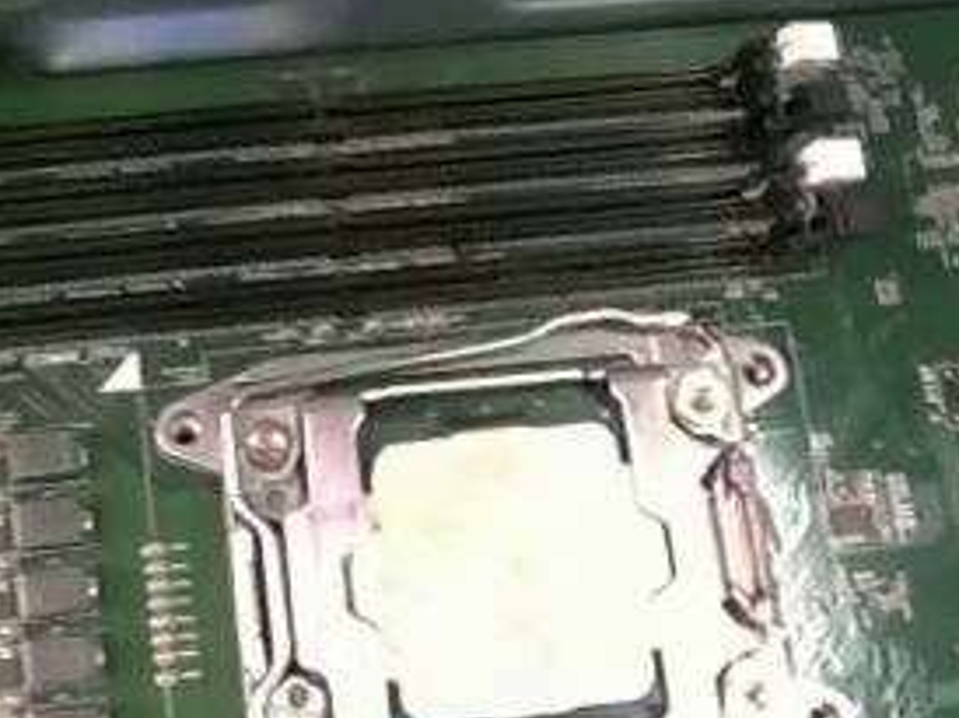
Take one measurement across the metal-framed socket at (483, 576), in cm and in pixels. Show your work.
True size: about 8.5 cm
Edges: (237, 611), (771, 537)
Apparent size = sqrt((771 - 237)^2 + (611 - 537)^2) = 539 px
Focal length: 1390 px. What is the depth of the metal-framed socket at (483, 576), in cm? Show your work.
Depth = focal length * true size / apparent size = 1390 * 8.5 / 539 = 21.9 cm
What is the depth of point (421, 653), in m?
0.209
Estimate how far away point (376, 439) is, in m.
0.219
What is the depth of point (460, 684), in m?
0.208
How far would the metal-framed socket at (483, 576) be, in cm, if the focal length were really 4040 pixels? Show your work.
Depth = focal length * true size / apparent size = 4040 * 8.5 / 539 = 63.7 cm
